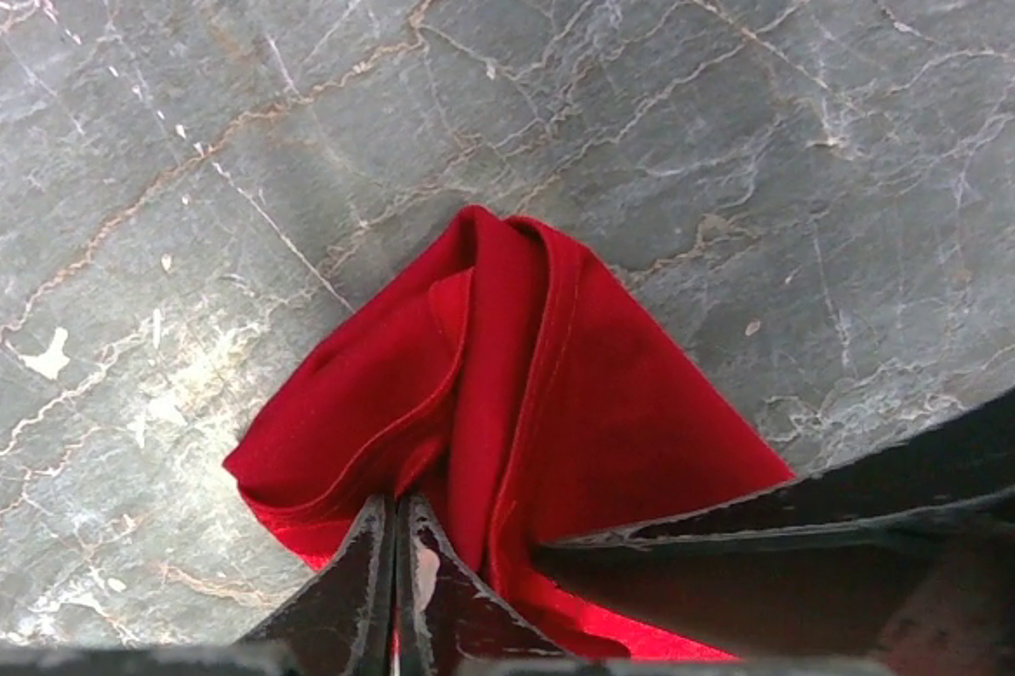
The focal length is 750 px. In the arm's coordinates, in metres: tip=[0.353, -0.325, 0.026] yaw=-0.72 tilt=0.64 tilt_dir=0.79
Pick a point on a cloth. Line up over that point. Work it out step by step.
Cloth: pixel (499, 395)
Where the gripper would land: (394, 490)
Offset right in the picture: about 0.019 m
Offset up in the picture: about 0.024 m
Picture right, in the arm's axes = (cos(yaw), sin(yaw)) = (cos(-0.72), sin(-0.72)) = (0.752, -0.659)
Picture up, in the arm's axes = (-sin(yaw), cos(yaw)) = (0.659, 0.752)
Move = offset right * picture right + offset up * picture up = 0.019 * (0.752, -0.659) + 0.024 * (0.659, 0.752) = (0.030, 0.006) m
New position = tip + move = (0.353, -0.325) + (0.030, 0.006) = (0.383, -0.319) m
Distance to move = sqrt(0.030^2 + 0.006^2) = 0.031 m
Already lined up (within 0.02 m)? 0.031 >= 0.02, so no
